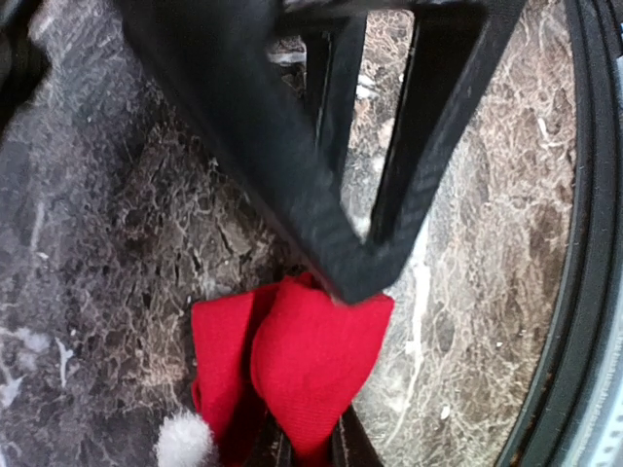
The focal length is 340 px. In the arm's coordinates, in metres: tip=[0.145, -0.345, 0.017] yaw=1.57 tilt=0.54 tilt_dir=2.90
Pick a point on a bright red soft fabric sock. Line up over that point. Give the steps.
Bright red soft fabric sock: at (308, 349)
Spot straight below the gripper: (310, 409)
Gap right in the image ≈ -0.003 m
Gap up in the image ≈ 0.023 m
Image right, in the arm's axes = (cos(yaw), sin(yaw)) = (cos(1.57), sin(1.57)) = (0.001, 1.000)
Image up, in the arm's axes = (-sin(yaw), cos(yaw)) = (-1.000, 0.001)
Move = gap right · image right + gap up · image up = -0.003 · (0.001, 1.000) + 0.023 · (-1.000, 0.001) = (-0.023, -0.003) m
New position = tip + move = (0.145, -0.345) + (-0.023, -0.003) = (0.122, -0.348) m
Distance to move = √((-0.023)² + (-0.003)²) = 0.023 m
Lined up before the move (within 0.02 m)? 0.023 ≥ 0.02, so no
